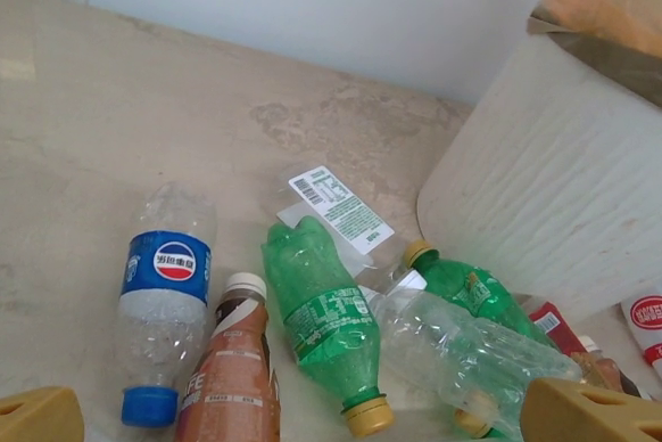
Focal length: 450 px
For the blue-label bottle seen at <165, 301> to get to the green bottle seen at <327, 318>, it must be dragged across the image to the right.
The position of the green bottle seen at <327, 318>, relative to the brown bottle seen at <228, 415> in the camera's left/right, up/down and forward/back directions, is 56 mm to the right, 39 mm up and 63 mm forward.
